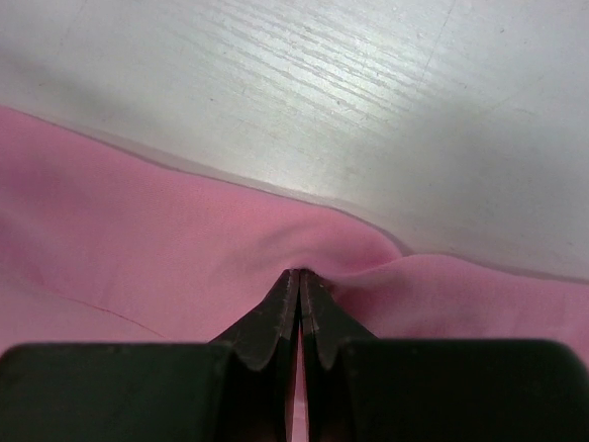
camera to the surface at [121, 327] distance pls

17.1cm.

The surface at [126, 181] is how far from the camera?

16.1cm.

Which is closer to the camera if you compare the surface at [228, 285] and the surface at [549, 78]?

The surface at [549, 78].

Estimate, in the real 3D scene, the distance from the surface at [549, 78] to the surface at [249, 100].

9.8cm.

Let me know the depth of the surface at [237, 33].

14.1cm.

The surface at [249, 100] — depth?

14.5cm.

